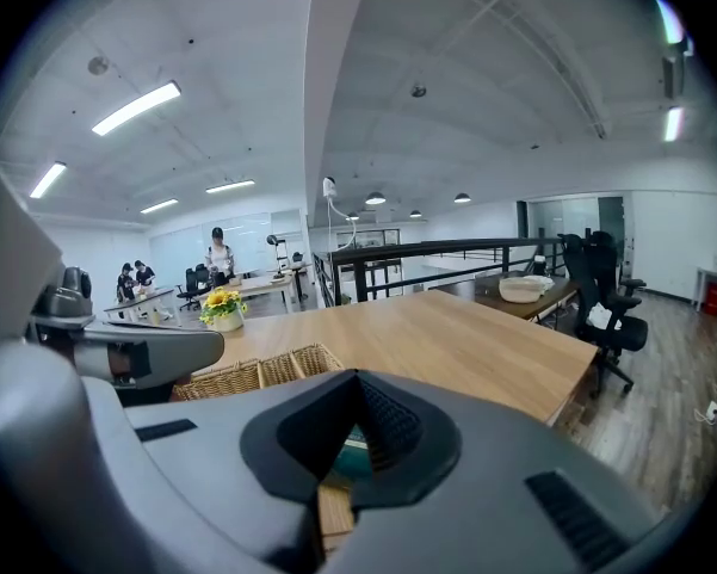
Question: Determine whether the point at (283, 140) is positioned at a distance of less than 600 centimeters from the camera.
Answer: yes

